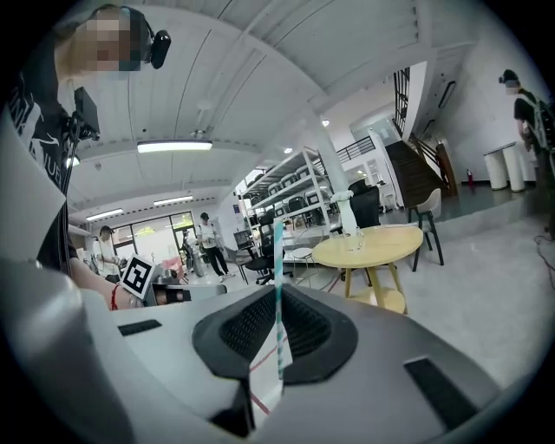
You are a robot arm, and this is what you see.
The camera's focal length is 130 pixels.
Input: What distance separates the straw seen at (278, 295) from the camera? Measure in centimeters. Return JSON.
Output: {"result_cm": 9.8}
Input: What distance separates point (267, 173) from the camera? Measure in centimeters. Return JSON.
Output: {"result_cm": 229.4}
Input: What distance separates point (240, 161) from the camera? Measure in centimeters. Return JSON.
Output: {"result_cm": 340.0}
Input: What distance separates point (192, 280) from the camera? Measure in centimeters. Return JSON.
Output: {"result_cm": 347.2}
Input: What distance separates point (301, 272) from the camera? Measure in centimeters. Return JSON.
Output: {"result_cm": 213.7}
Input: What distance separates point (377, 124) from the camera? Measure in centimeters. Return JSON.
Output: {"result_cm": 495.5}
